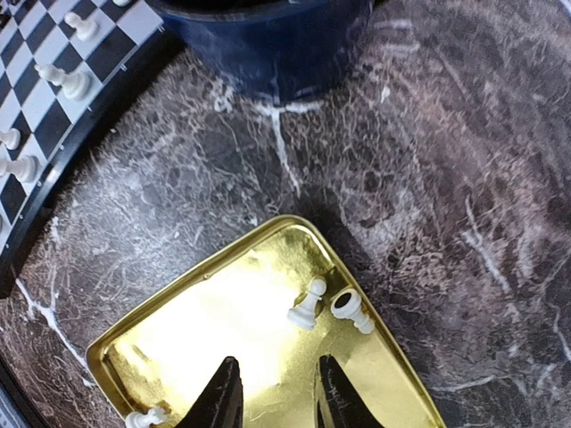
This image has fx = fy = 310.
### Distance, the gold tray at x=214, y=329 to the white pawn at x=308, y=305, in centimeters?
About 5.4 cm

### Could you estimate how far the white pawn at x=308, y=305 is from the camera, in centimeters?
About 14.2 cm

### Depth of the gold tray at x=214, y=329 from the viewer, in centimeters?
About 15.6 cm

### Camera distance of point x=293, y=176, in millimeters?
About 153 mm

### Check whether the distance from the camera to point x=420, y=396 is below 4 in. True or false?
False

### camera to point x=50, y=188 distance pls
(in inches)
About 6.3 in

